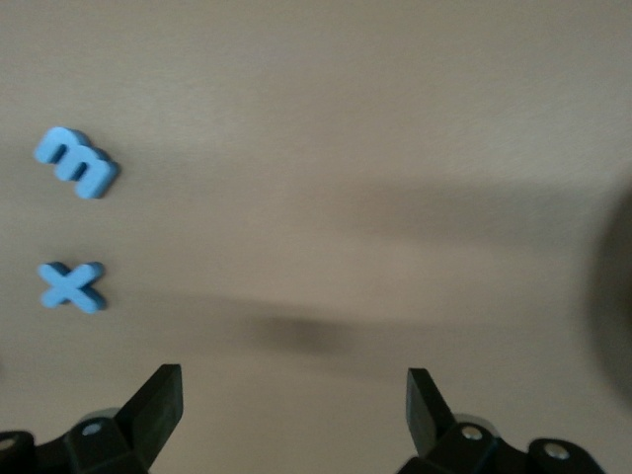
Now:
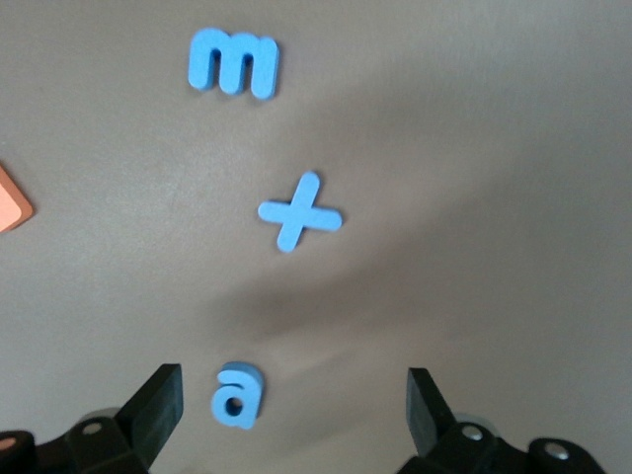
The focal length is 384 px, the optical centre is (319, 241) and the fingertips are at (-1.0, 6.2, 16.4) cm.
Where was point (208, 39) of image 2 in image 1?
[61, 135]
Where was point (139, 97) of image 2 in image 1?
out of view
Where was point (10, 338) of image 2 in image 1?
out of view
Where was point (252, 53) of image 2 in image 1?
[90, 164]
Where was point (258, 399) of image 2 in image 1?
out of view
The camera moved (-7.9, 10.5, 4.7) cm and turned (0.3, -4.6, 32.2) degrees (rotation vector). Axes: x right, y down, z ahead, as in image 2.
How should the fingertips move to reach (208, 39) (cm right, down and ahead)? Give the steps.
In image 1: (61, 135)
Lens distortion: small
Without the rotation = (61, 135) rotated by (-0.3, 4.6, -32.2) degrees = (87, 280)
Parallax in y = 280 − 39 = 241 px
Pixels from centre = 280 − 241 = 39 px
Depth = (focal length × move down − pixels from centre × move ahead) ÷ parallax = (384 × 10.5 − 39 × 4.7) ÷ 241 = (4032 − 183.3) ÷ 241 = 3848.7 ÷ 241 = 16.0 cm
Right of the camera = (x − centre x) × depth ÷ focal length = (208 − 319) × 16.0 ÷ 384 = -4.6 cm
Down from the camera = (y − centre y) × depth ÷ focal length = (39 − 241) × 16.0 ÷ 384 = -8.4 cm
Offset = (right, down, depth) − fingertips = (-4.6, -8.4, 16.0) − (-1.0, 6.2, 16.4) = (-3.6, -14.6, -0.4) cm
Between the fingers? no
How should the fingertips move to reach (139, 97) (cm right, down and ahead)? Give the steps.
In image 1: out of view, so can't triangulate
Estimated depth ≈ 17.2 cm
Right of the camera = (x − centre x) × depth ÷ focal length = (139 − 319) × 17.2 ÷ 384 = -8.1 cm
Down from the camera = (y − centre y) × depth ÷ focal length = (97 − 241) × 17.2 ÷ 384 = -6.4 cm
Offset = (right, down, depth) − fingertips = (-8.1, -6.4, 17.2) − (-1.0, 6.2, 16.4) = (-7.1, -12.6, 0.8) cm
Between the fingers? no
